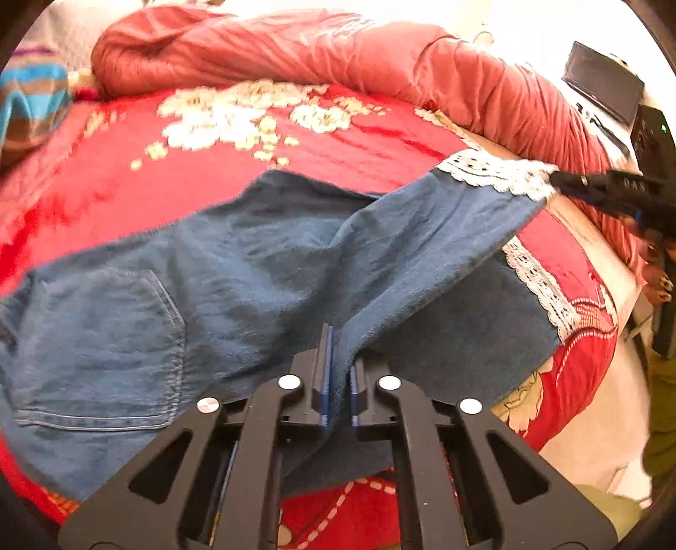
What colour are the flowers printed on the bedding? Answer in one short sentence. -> The flowers are cream.
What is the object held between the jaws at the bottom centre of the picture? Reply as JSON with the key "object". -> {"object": "denim garment with lace trim"}
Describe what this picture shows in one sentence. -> Two grippers, one at the bottom and one at the right, hold a blue denim garment with lace trim over a red floral bed, with a bunched-up salmon-pink quilt behind it.
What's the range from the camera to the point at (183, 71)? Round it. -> It's roughly 40 cm from the lens.
